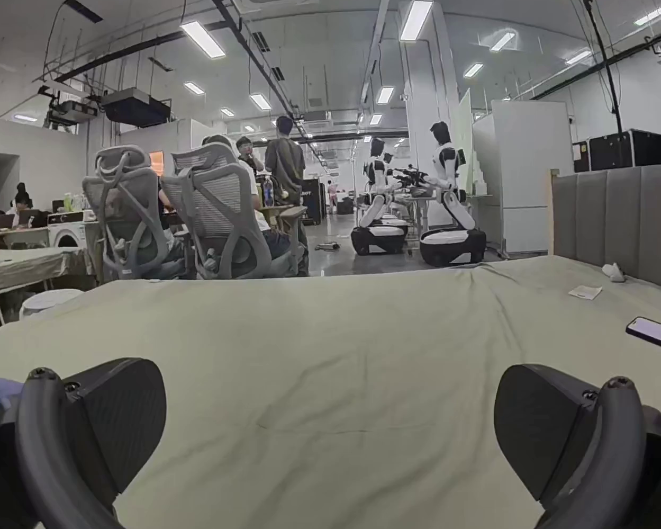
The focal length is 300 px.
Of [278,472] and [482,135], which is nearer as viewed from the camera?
[278,472]

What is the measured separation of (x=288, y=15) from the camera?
4.69 meters

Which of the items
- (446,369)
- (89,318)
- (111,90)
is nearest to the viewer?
(446,369)

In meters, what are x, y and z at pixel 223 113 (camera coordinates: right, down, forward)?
(-2.853, -3.898, 6.923)

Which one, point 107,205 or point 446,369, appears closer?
point 446,369

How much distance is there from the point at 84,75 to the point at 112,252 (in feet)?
22.05

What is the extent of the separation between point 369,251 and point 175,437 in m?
3.70

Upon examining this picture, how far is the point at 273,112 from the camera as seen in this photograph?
23.737ft

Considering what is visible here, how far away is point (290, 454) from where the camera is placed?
1.041ft

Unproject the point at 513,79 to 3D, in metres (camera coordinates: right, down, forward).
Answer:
(4.730, -4.547, 5.734)

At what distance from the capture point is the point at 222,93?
6616 millimetres

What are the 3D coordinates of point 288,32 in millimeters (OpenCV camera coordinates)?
(-961, -5062, 5259)

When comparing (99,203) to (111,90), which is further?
(111,90)

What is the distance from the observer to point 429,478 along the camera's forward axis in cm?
26.2

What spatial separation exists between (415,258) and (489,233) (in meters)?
0.98

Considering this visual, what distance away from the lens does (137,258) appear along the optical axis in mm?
1503

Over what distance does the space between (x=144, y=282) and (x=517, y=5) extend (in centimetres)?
761.2

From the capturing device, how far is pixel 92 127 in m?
5.21

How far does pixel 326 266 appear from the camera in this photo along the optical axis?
3507mm

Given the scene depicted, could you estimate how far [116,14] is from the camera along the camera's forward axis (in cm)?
325.8

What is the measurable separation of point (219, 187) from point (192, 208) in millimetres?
183

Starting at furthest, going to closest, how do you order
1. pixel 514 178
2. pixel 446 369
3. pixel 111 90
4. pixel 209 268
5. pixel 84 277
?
pixel 111 90 > pixel 514 178 > pixel 84 277 > pixel 209 268 > pixel 446 369

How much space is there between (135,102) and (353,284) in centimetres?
669.5
